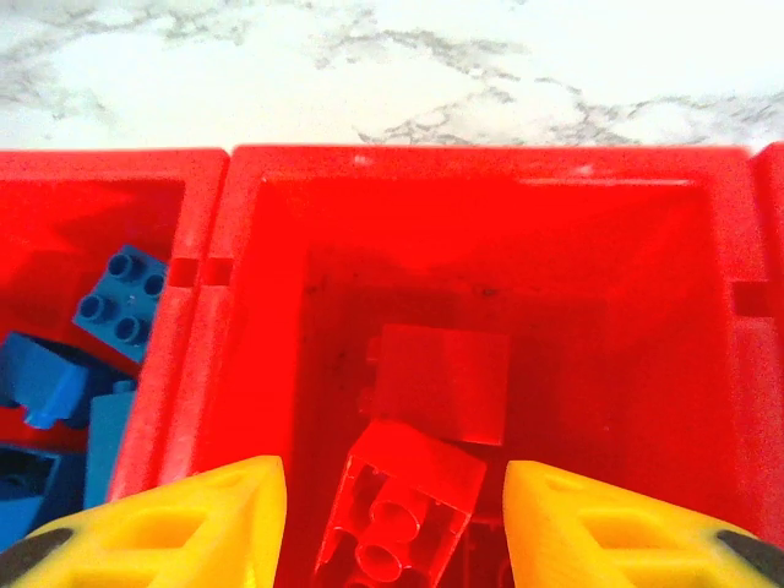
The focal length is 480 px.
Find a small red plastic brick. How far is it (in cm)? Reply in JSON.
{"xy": [409, 486], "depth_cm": 12.1}
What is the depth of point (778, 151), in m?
0.098
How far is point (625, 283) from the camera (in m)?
0.143
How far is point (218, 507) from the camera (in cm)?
7.0
